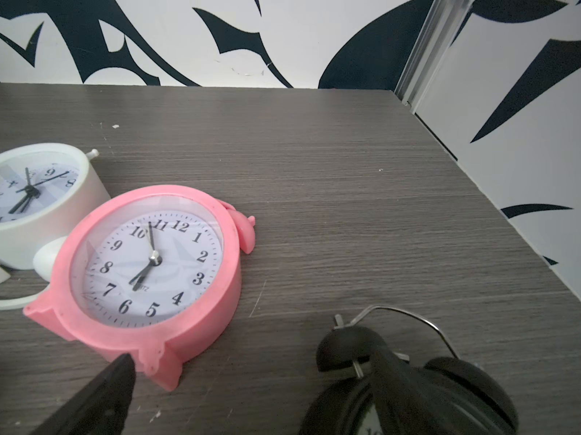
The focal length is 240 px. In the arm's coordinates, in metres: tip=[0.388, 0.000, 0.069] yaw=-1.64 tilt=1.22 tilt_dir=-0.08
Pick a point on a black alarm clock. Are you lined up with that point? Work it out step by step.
Black alarm clock: at (441, 397)
Spot straight below the gripper: (258, 391)
Offset right in the image ≈ 0.050 m
Offset up in the image ≈ -0.016 m
Image right, in the arm's axes = (cos(yaw), sin(yaw)) = (cos(-1.64), sin(-1.64)) = (-0.069, -0.998)
Image up, in the arm's axes = (-sin(yaw), cos(yaw)) = (0.998, -0.069)
Move = offset right × image right + offset up × image up = 0.050 × (-0.069, -0.998) + (-0.016) × (0.998, -0.069) = (-0.019, -0.049) m
Goal = tip + move = (0.388, 0.000) + (-0.019, -0.049) = (0.369, -0.049) m
Distance to move = √((-0.019)² + (-0.049)²) = 0.053 m
Lined up (within 0.02 m)? 0.053 ≥ 0.02, so no
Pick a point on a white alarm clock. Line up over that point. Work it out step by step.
White alarm clock: at (17, 203)
Spot straight below the gripper: (258, 391)
Offset right in the image ≈ -0.177 m
Offset up in the image ≈ 0.100 m
Image right, in the arm's axes = (cos(yaw), sin(yaw)) = (cos(-1.64), sin(-1.64)) = (-0.069, -0.998)
Image up, in the arm's axes = (-sin(yaw), cos(yaw)) = (0.998, -0.069)
Move = offset right × image right + offset up × image up = -0.177 × (-0.069, -0.998) + 0.100 × (0.998, -0.069) = (0.112, 0.170) m
Goal = tip + move = (0.388, 0.000) + (0.112, 0.170) = (0.500, 0.170) m
Distance to move = √(0.112² + 0.170²) = 0.204 m
Lined up to begin with (within 0.02 m)? 0.204 ≥ 0.02, so no
